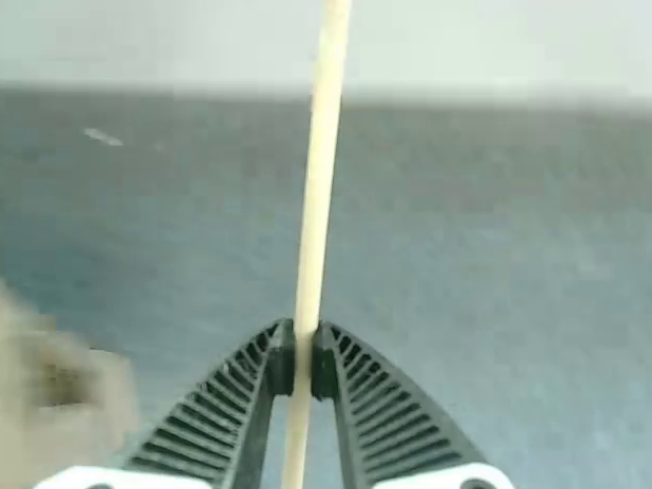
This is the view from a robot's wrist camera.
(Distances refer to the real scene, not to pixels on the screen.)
The segment joining point [59, 291] and point [106, 232] has a length of 0.05 metres.
The distance between the lens and point [436, 57] is 0.41 metres.
From the look of it, point [106, 232] is 0.37 metres from the camera.
The 3D distance between point [436, 57] and point [134, 289] comes to 0.31 metres.
The camera sees point [59, 291] at a depth of 0.35 metres.
